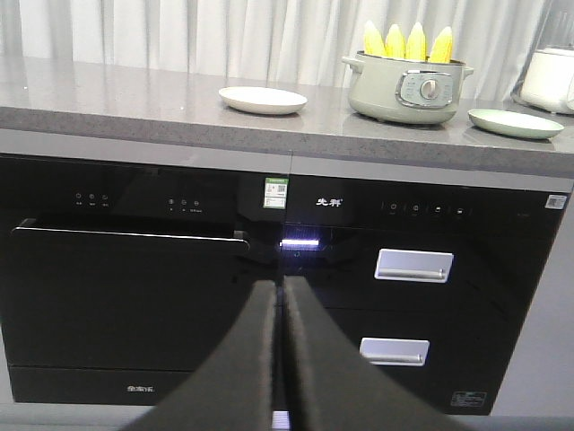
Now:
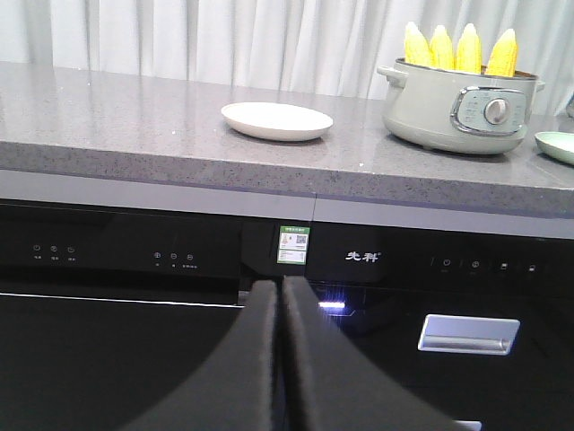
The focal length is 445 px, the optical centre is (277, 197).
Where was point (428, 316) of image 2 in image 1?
[381, 250]
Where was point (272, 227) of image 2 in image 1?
[259, 180]
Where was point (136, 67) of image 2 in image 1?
[145, 62]
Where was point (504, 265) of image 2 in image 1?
[438, 208]
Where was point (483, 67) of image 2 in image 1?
[427, 57]
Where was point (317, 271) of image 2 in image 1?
[295, 215]
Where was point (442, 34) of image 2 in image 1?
[395, 31]
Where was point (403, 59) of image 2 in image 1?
[362, 51]
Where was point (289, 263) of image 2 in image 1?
[272, 208]
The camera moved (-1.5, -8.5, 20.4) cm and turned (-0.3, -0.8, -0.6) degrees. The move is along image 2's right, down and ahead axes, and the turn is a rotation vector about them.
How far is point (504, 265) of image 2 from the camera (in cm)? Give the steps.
Same point in image 1: (438, 208)
Lens distortion: small
Without the rotation = (438, 208) rotated by (0.3, 0.8, 0.6) degrees = (445, 207)
Shift in x = 445 - 504 = -59 px
Pixels from centre = 445 - 277 = 168 px
Depth = (focal length × move right - pixels from centre × move ahead) / shift = (445 × (-1.5) - 168 × 20.4) / (-59) = (-667.5 - 3427.2) / (-59) = -4094.7 / (-59) = 69.4 cm
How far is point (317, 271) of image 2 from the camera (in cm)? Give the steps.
Same point in image 1: (295, 215)
Lens distortion: small
Without the rotation = (295, 215) rotated by (0.3, 0.8, 0.6) degrees = (301, 213)
Shift in y = 213 - 271 = -58 px
Pixels from centre = 213 - 197 = 16 px
Depth = (focal length × move down - pixels from centre × move ahead) / shift = (445 × (-8.5) - 16 × 20.4) / (-58) = (-3782.5 - 326.4) / (-58) = -4108.9 / (-58) = 70.8 cm
